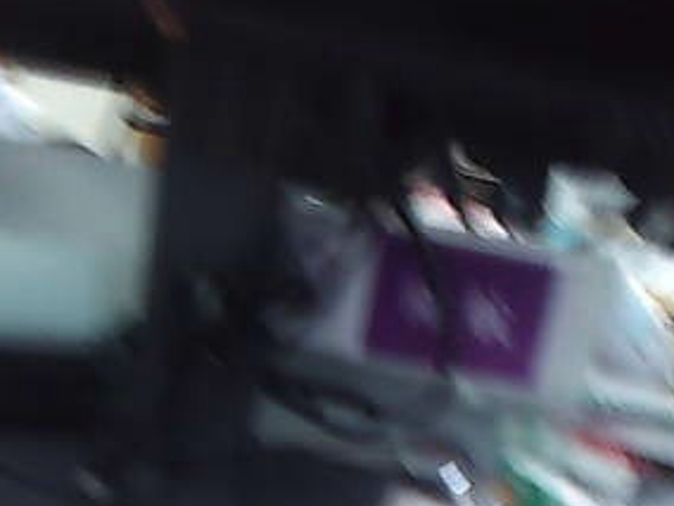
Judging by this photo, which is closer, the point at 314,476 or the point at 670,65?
the point at 670,65

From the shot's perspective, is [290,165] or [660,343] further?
[660,343]

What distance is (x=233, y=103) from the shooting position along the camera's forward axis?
548mm

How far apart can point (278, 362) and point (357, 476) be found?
8.4cm

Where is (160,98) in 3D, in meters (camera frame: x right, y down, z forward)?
(-0.088, -0.076, 0.553)

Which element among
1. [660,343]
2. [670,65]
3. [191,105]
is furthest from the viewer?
[660,343]

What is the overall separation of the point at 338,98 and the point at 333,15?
0.072m

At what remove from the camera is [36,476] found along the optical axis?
58.4 centimetres

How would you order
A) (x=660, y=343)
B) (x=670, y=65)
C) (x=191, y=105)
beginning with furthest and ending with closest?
(x=660, y=343) > (x=191, y=105) > (x=670, y=65)

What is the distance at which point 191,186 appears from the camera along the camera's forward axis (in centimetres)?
56.4

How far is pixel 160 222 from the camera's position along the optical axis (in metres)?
0.569

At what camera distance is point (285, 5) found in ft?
1.549

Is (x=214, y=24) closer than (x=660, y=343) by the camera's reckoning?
Yes

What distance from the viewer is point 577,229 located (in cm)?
75.6

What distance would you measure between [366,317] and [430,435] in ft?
0.297

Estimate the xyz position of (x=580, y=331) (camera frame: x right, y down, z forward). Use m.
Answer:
(0.146, 0.047, 0.640)

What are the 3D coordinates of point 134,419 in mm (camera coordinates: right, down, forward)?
(-111, 91, 587)

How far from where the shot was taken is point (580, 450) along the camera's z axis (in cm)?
67.4

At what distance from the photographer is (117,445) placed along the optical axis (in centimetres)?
57.7

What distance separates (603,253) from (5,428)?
0.363 meters

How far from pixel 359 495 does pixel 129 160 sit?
240mm

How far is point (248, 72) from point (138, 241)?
0.519 ft

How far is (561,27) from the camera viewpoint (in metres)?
0.442
